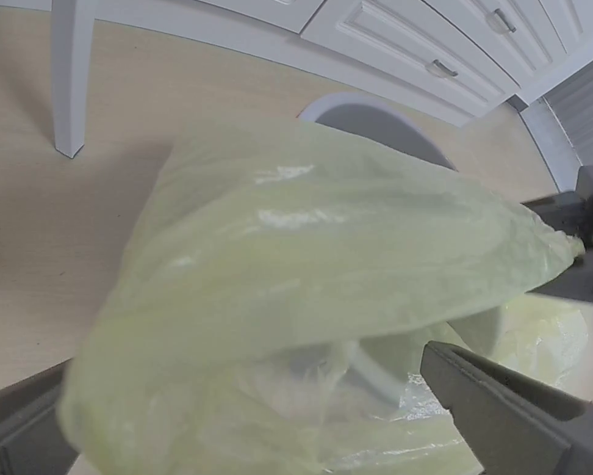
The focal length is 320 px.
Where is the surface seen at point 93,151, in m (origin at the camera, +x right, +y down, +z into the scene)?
(-0.243, -0.097, 0.323)

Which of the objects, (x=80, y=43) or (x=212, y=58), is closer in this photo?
(x=80, y=43)

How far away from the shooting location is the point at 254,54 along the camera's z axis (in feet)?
1.775

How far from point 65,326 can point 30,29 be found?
1.371ft

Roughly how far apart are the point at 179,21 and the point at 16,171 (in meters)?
0.350

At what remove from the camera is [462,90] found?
0.791 m

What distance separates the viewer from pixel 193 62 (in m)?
0.458

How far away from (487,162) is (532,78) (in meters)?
0.373

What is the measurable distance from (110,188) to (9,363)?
0.212 metres

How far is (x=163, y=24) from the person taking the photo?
1.384 feet

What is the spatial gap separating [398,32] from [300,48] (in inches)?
8.09

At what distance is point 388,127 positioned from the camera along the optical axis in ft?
0.851

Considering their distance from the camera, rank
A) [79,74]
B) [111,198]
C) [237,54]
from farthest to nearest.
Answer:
1. [237,54]
2. [111,198]
3. [79,74]

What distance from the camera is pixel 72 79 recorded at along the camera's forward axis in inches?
8.15

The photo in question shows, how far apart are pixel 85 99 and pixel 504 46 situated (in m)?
0.896

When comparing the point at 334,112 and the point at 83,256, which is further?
the point at 83,256

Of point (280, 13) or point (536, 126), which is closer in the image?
point (280, 13)

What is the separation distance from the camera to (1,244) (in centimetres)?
23.9

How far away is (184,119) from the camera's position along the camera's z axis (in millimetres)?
412

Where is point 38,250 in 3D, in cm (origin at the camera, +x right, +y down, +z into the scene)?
(-25.7, 2.1, 26.1)

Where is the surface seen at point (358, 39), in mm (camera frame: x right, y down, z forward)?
(128, -387, 545)

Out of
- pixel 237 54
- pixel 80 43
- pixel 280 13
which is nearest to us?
pixel 80 43

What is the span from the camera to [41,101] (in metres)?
0.296
